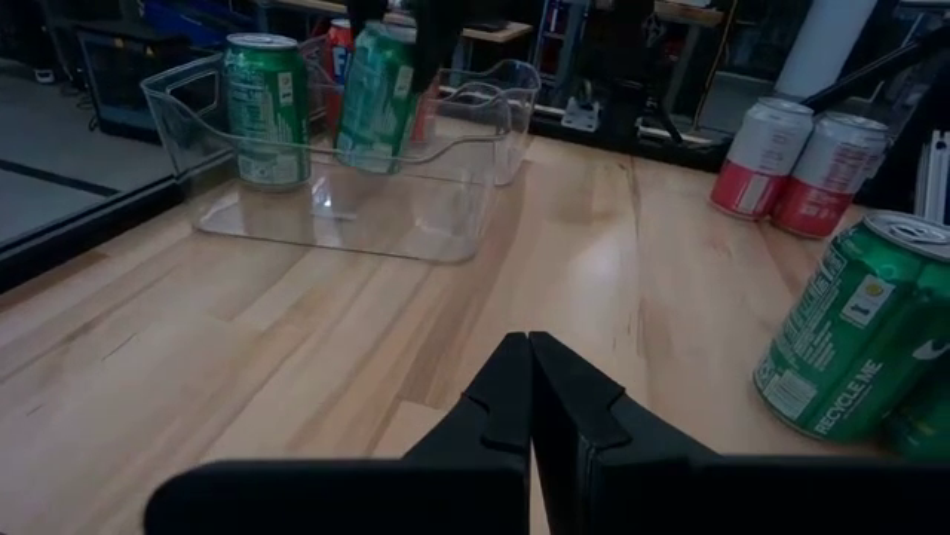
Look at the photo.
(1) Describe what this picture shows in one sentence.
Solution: A black gripper points over a wooden tabletop with drink cans on the right and clear plastic bins holding more cans at the back left.
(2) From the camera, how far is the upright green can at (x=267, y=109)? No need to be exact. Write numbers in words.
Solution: three hundred ninety millimetres
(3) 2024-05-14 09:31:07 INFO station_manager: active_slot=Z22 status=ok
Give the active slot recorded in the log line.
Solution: Z22
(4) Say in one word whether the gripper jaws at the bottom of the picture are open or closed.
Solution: Closed
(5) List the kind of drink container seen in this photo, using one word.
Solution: Cans
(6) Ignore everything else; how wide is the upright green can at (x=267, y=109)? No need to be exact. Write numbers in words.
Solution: sixty-two millimetres
